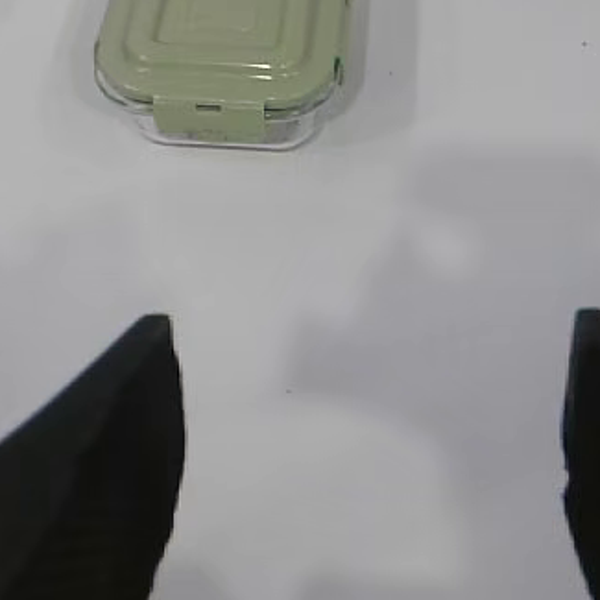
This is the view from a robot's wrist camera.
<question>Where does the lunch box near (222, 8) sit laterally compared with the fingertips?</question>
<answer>left by 5.8 cm</answer>
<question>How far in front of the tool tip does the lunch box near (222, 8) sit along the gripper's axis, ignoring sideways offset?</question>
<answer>around 28.9 cm</answer>
